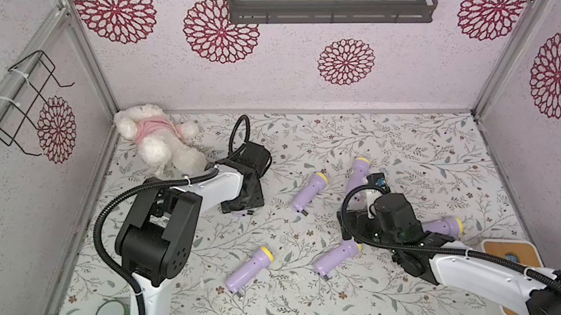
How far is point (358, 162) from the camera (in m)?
1.076
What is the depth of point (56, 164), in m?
0.969
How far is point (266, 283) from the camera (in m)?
0.885
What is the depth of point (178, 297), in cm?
86.6
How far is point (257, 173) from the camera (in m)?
0.852
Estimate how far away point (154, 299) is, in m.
0.572
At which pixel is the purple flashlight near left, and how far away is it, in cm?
(263, 257), 88.9 cm
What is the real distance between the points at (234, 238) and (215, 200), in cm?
33.5
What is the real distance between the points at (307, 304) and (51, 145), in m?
0.721
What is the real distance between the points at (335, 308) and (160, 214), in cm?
47.5
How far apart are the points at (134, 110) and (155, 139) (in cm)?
22.3
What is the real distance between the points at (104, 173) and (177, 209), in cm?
66.4
